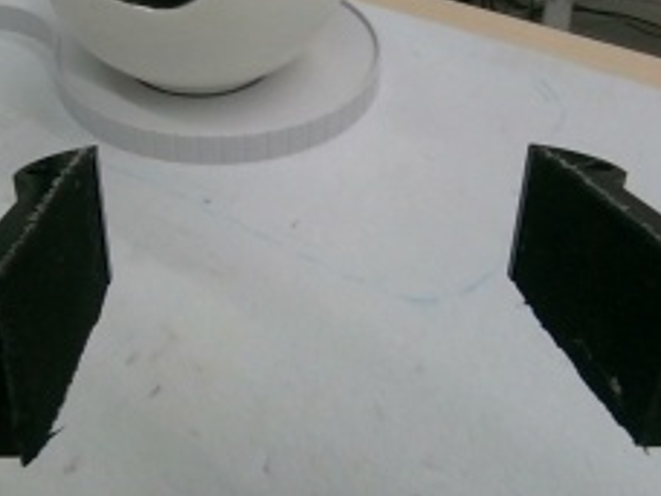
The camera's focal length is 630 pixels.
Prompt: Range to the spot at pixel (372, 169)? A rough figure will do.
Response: 28 cm

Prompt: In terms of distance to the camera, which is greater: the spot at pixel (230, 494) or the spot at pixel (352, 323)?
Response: The spot at pixel (352, 323)

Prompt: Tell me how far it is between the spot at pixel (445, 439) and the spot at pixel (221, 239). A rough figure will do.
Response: 11 cm

